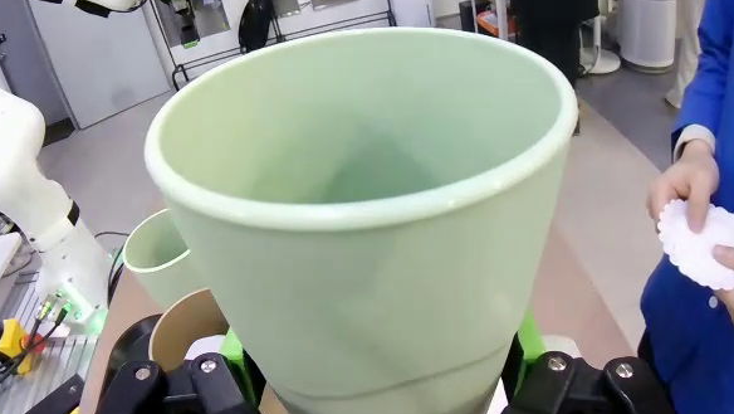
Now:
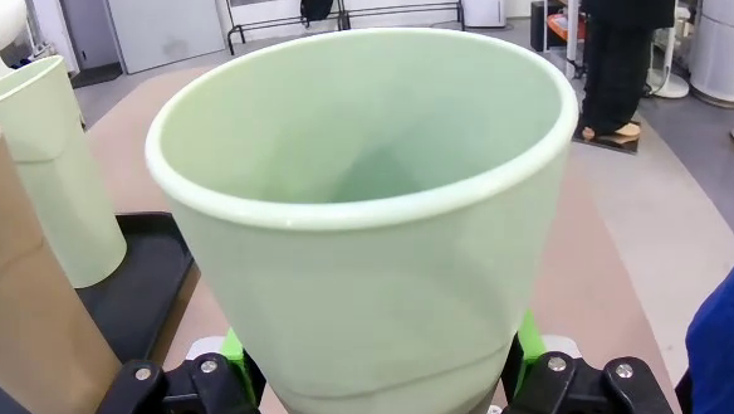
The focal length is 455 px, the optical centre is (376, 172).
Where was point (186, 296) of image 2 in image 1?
hidden
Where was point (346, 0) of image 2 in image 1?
[281, 25]
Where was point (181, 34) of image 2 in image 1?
[126, 82]
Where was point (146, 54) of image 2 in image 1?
[95, 106]
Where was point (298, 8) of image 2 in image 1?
[236, 39]
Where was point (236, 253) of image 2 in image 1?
on the gripper
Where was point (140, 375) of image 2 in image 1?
on the gripper
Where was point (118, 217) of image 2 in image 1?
hidden
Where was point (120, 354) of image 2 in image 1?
hidden
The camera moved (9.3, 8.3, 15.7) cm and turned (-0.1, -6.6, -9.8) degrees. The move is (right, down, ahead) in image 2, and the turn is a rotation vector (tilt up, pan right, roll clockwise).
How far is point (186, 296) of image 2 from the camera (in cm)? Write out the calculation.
Same point in image 1: hidden, so can't triangulate
Depth by eye ≈ 28.0 cm
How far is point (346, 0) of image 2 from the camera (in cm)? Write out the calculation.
Same point in image 1: (281, 25)
Lens distortion: too large to triangulate
Depth by eye ≈ 367.7 cm
